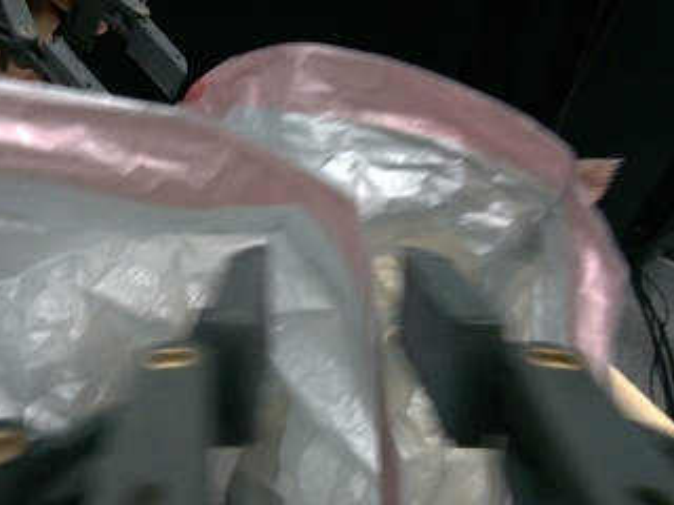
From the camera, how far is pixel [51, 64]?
0.21 m

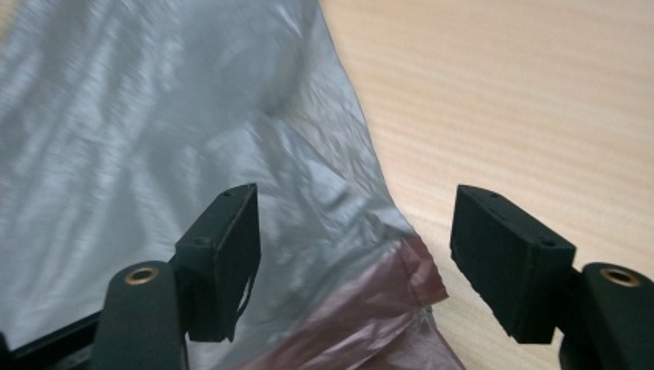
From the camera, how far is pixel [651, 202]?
0.17 m

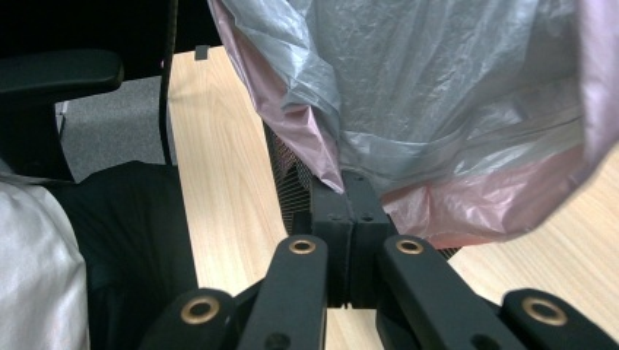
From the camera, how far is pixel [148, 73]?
1.32 m

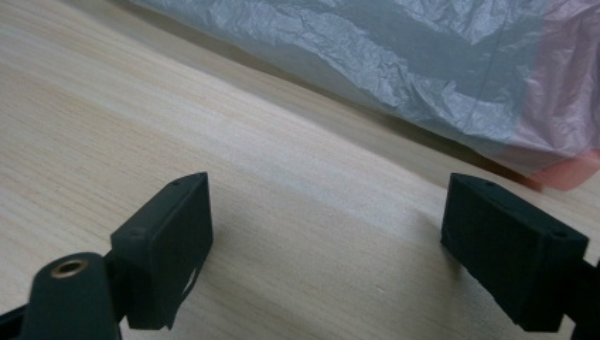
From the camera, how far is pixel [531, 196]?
0.12 m

